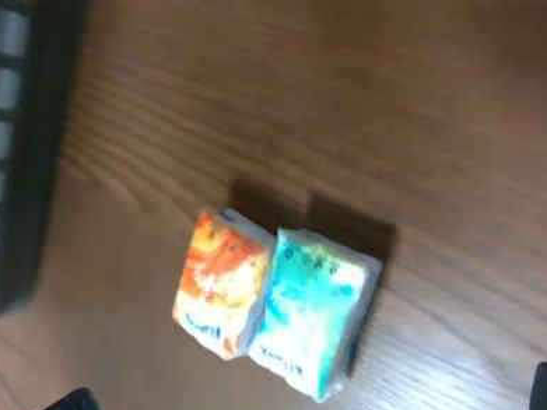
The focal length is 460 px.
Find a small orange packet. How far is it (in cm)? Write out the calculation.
Position in the image: (220, 295)
Edge pixels: (208, 347), (242, 216)
Apparent size = √((242 − 208)² + (347 − 216)²) = 135 px
Real size ≈ 7.8 cm
Distance = focal length × real size / apparent size = 460 × 7.8 / 135 = 26.6 cm
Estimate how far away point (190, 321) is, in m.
0.265
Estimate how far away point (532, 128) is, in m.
0.189
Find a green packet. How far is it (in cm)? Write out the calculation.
Position in the image: (323, 280)
Edge pixels: (286, 380), (332, 242)
Apparent size = √((332 − 286)² + (380 − 242)²) = 145 px
Real size ≈ 7.3 cm
Distance = focal length × real size / apparent size = 460 × 7.3 / 145 = 23.2 cm
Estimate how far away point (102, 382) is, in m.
0.369
